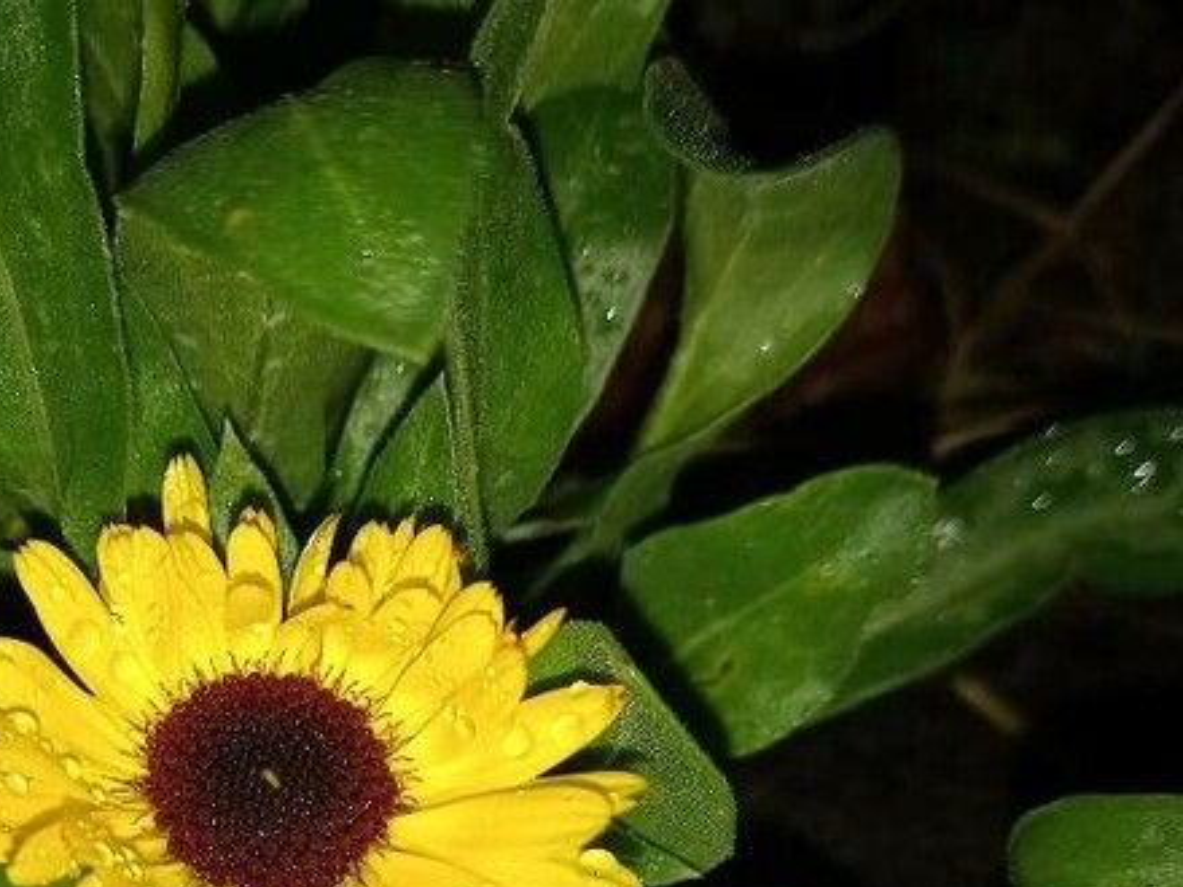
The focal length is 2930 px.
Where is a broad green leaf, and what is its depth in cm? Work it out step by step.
Location: (751, 283)
Endpoints: (611, 541), (853, 138)
Apparent size = √((853 − 611)² + (541 − 138)²) = 470 px
Actual size ≈ 4.1 cm
Distance from the camera = focal length × actual size ÷ apparent size = 2930 × 4.1 ÷ 470 = 25.6 cm
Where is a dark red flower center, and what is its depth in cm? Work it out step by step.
Location: (270, 783)
Endpoints: (149, 740), (385, 826)
Apparent size = √((385 − 149)² + (826 − 740)²) = 251 px
Actual size ≈ 2.0 cm
Distance from the camera = focal length × actual size ÷ apparent size = 2930 × 2.0 ÷ 251 = 23.3 cm
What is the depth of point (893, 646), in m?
0.275
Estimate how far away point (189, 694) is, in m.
0.228
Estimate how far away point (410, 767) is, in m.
0.228
